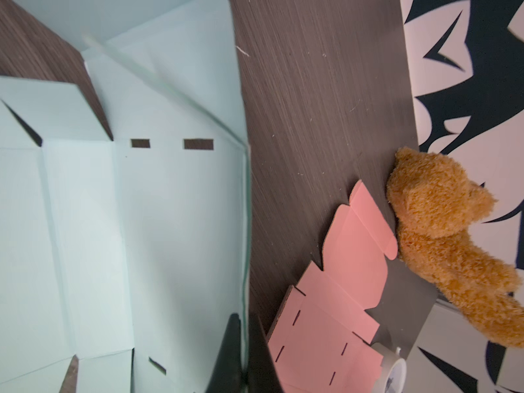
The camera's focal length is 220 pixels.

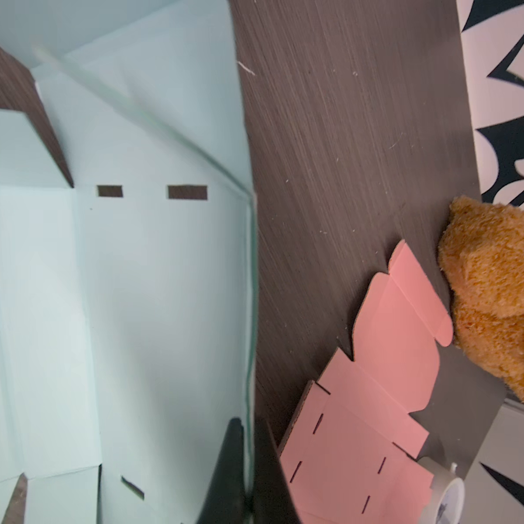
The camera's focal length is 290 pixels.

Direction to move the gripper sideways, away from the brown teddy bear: left.
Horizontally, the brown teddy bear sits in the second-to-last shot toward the right.
